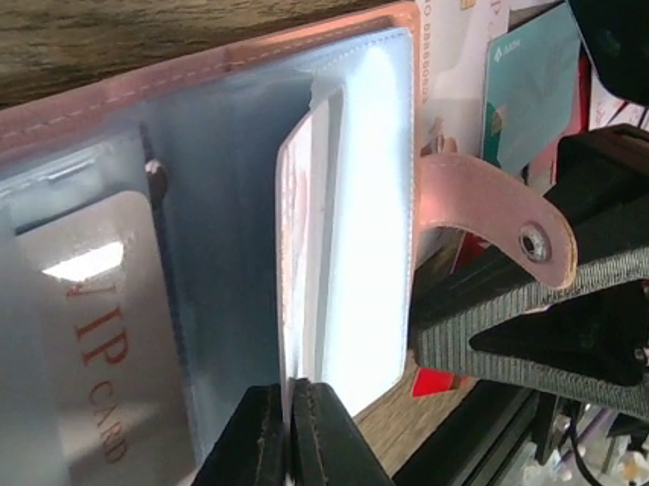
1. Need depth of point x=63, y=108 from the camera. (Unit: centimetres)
7.2 centimetres.
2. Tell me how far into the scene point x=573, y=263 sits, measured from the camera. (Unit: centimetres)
13.1 centimetres.
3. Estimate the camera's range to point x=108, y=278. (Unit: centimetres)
7.2 centimetres.
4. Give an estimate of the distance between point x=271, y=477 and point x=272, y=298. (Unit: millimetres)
46 millimetres.
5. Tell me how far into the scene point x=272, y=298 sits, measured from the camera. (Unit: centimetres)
10.9 centimetres.
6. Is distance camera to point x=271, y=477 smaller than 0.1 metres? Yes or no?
Yes.
